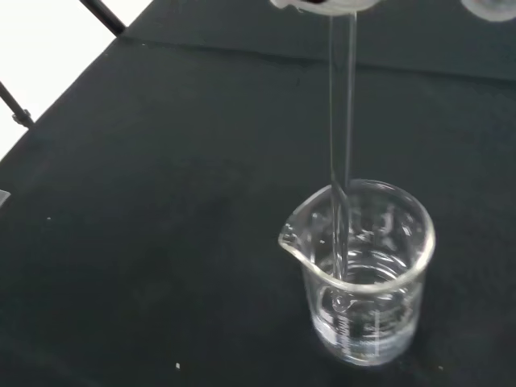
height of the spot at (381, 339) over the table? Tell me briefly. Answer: Measured up from the table, the spot at (381, 339) is at 3 cm.
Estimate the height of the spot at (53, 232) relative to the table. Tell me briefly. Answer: The spot at (53, 232) is 0 cm above the table.
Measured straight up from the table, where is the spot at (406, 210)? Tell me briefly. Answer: The spot at (406, 210) is 9 cm above the table.
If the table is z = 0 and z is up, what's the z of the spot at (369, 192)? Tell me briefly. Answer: The spot at (369, 192) is 9 cm above the table.
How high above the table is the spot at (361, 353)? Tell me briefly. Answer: Measured up from the table, the spot at (361, 353) is at 2 cm.
